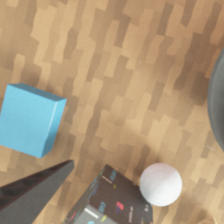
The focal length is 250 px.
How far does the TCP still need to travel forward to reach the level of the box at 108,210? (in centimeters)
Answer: approximately 0.7 centimeters
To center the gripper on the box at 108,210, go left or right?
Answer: left
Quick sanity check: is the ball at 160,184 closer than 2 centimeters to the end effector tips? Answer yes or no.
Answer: no
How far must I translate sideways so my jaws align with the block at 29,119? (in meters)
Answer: 0.108 meters to the left
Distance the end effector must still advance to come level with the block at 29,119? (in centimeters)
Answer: approximately 5.0 centimeters
